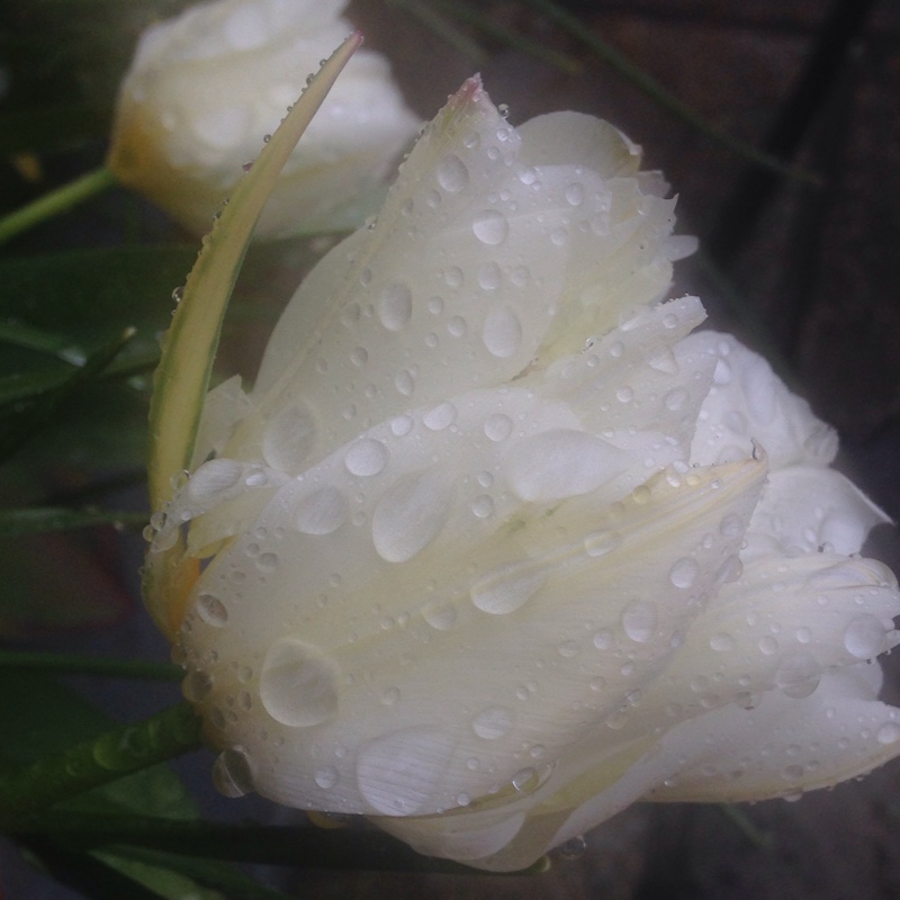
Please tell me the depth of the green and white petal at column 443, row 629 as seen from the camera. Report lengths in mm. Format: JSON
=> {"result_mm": 115}
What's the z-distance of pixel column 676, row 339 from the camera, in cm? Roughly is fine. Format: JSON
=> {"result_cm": 12}
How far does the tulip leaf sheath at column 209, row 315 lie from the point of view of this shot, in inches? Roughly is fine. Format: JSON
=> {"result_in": 5}
